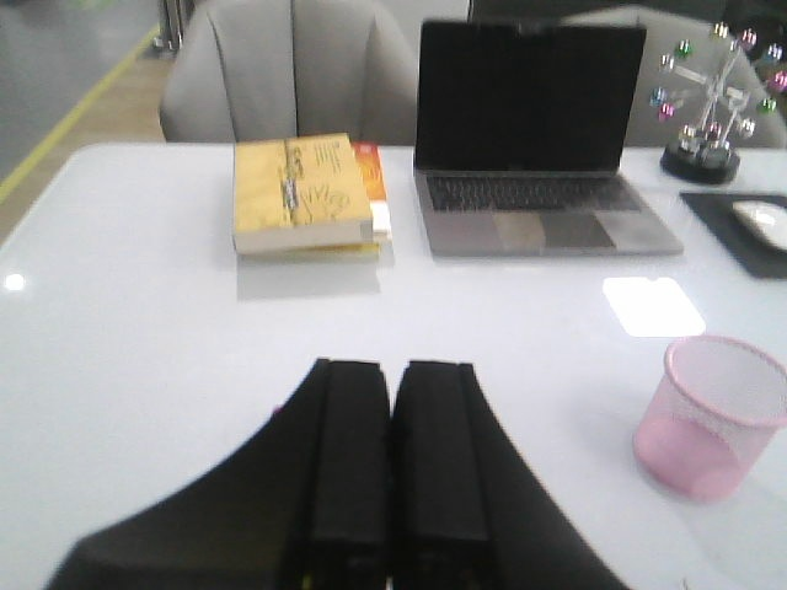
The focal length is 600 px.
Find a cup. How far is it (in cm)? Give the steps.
Location: (717, 443)
Endpoints: (686, 495), (742, 343)
Size in pixels = sqrt((742 - 686)**2 + (495 - 343)**2) = 162 px
Real size ~ 12.2 cm
Depth = focal length * real size / size in pixels = 600 * 12.2 / 162 = 45.2 cm
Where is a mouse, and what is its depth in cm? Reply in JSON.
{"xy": [764, 218], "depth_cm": 75.8}
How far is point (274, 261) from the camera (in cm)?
67.8
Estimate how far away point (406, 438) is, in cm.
9.1
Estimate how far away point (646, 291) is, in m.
0.666
